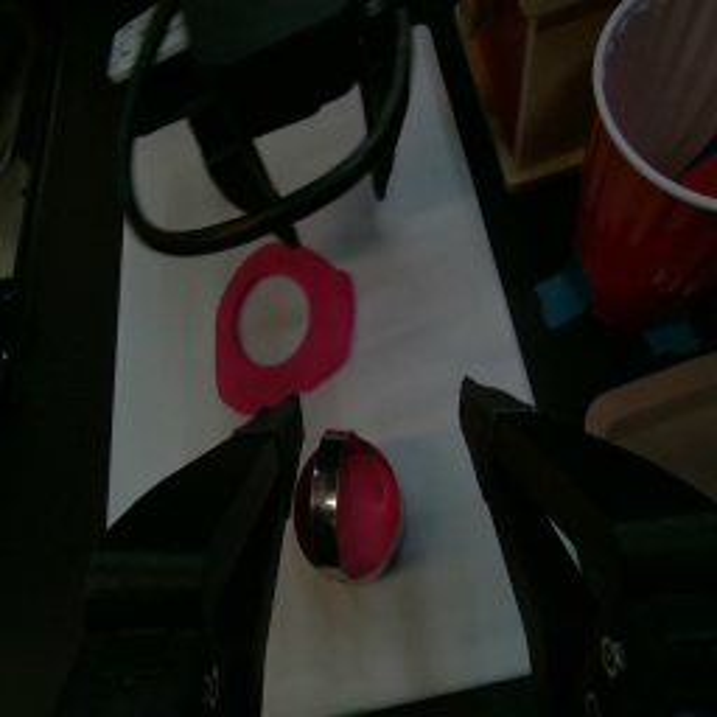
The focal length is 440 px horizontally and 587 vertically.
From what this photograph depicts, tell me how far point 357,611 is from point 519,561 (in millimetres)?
140

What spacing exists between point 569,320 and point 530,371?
0.033 m

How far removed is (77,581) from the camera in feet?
0.889

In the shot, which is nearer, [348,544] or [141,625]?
[141,625]

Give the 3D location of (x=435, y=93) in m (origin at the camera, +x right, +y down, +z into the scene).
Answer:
(0.060, -0.150, 0.329)

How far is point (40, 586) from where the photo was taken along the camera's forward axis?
0.276m

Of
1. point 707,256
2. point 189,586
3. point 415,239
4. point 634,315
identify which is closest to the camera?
point 189,586

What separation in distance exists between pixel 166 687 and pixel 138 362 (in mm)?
282

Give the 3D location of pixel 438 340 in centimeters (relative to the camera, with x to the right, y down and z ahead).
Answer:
(5.0, -0.9, 26.6)

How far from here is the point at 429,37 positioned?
34.9 cm

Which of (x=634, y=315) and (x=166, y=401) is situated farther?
(x=166, y=401)

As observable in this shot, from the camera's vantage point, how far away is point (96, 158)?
40.1cm

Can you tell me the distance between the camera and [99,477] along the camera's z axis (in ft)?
0.956

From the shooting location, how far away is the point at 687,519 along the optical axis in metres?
0.071

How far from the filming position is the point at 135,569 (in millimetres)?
71

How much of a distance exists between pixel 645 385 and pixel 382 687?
0.572 ft

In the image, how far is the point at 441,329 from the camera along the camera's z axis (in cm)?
26.8

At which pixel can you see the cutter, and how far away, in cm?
[351,508], 20.4 cm
